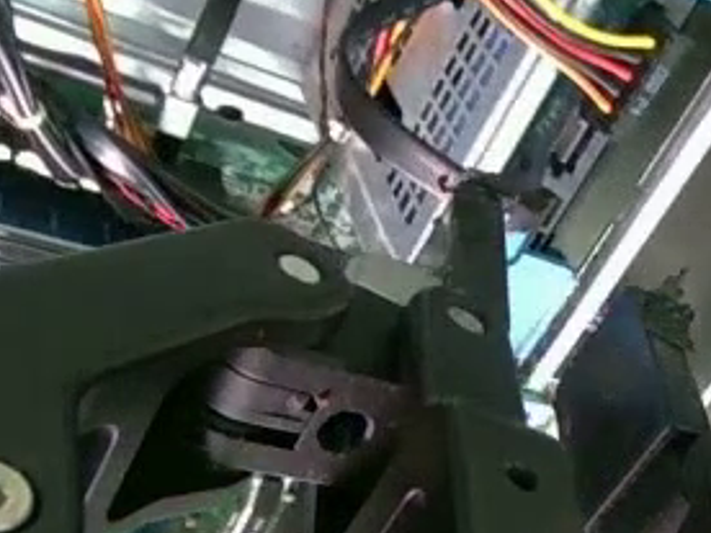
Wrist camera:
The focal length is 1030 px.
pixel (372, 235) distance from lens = 27 centimeters
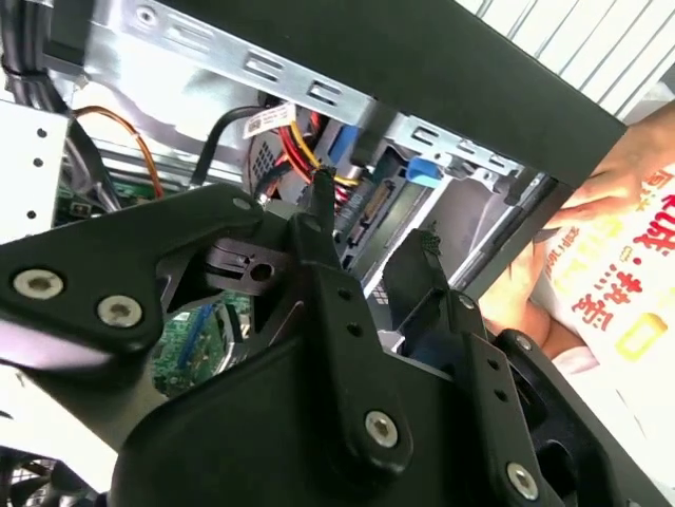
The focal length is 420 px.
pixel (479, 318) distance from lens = 12 centimeters
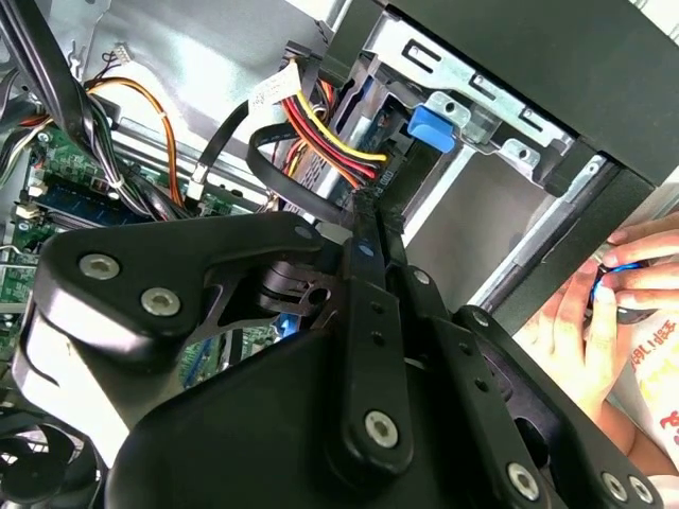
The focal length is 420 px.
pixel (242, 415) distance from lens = 6 centimeters
